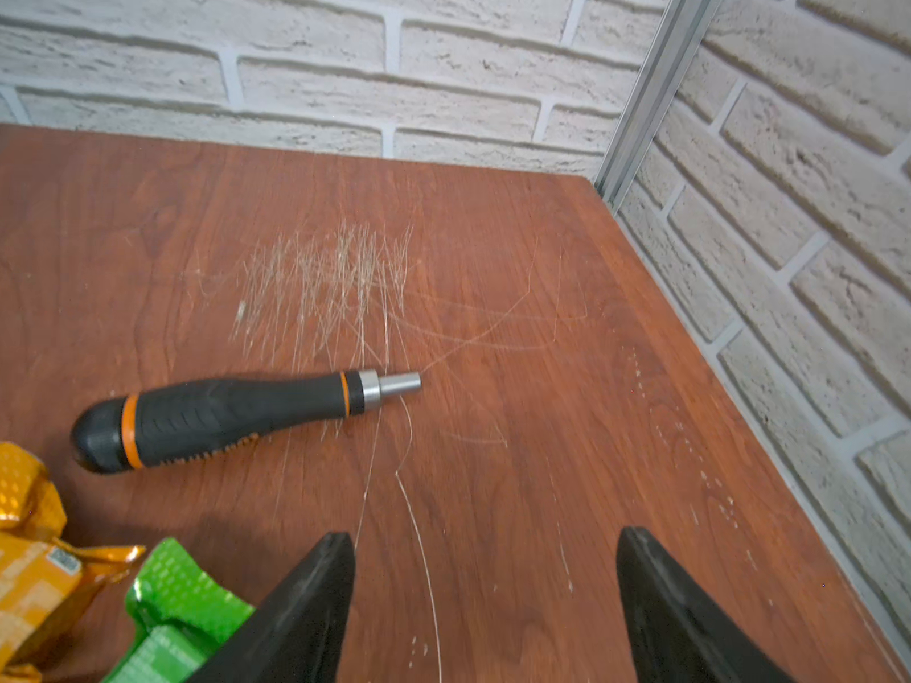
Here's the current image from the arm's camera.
Q1. How far does the camera sit from the screwdriver handle at pixel (226, 414)?
A1. Estimated at 17.5 cm.

Q2. What's the grasp width for the screwdriver handle at pixel (226, 414)?
A2. About 3.2 cm, judging by the image.

